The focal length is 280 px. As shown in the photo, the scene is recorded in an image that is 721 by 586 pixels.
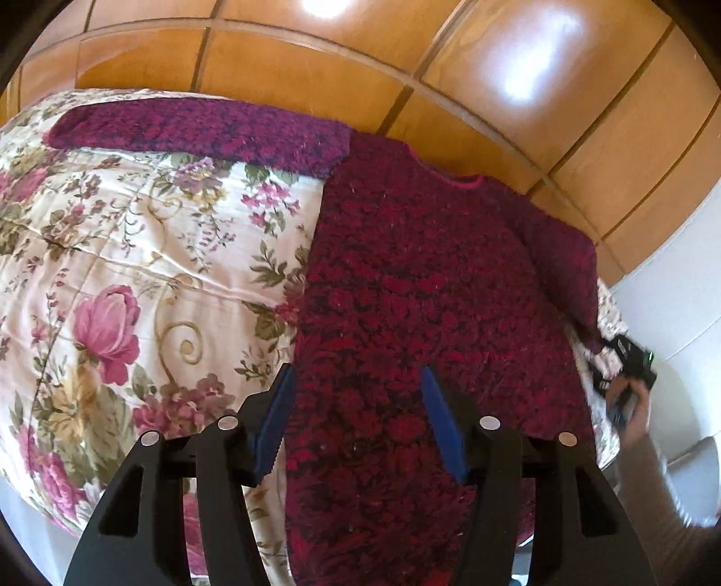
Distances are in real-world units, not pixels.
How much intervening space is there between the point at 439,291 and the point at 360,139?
0.264 m

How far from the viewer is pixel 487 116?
440 mm

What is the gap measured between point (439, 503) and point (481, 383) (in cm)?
10.3

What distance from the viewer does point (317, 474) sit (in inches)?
4.93

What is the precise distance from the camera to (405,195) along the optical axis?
303 millimetres

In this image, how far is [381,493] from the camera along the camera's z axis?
13.2 centimetres

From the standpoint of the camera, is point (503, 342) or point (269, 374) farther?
point (503, 342)

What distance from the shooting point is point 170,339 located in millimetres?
143

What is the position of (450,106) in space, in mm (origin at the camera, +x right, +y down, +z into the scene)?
(184, -393, 435)

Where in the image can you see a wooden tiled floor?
(451, 59)

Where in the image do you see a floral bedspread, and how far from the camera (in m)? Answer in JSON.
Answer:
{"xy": [135, 253], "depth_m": 0.158}

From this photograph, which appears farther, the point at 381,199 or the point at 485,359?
the point at 381,199

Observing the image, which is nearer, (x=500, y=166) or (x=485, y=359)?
(x=485, y=359)

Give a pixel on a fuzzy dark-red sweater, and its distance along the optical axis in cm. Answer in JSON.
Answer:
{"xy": [428, 293], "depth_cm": 23.0}

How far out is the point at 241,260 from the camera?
0.201m

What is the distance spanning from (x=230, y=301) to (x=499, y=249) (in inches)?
12.99

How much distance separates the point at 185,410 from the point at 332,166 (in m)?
0.277

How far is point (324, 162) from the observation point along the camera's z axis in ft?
0.928

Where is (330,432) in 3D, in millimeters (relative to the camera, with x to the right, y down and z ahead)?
(-16, 71, 141)

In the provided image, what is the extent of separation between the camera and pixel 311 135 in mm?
294
